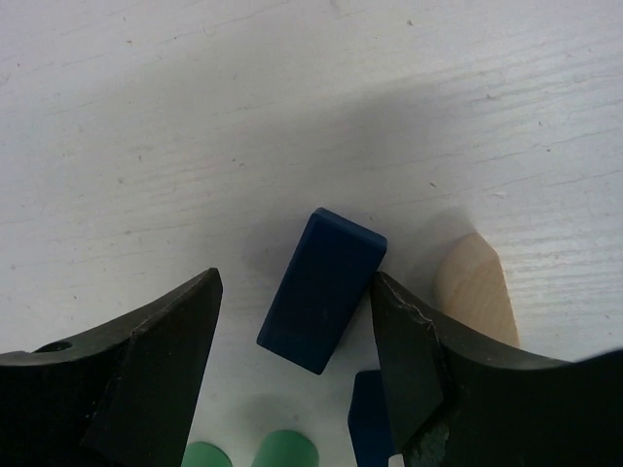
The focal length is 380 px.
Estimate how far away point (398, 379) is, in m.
0.11
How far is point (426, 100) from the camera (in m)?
0.13
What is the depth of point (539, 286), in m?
0.14
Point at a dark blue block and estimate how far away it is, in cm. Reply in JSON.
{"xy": [338, 255], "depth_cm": 13.8}
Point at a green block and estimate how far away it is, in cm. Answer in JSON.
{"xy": [284, 448], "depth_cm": 17.0}
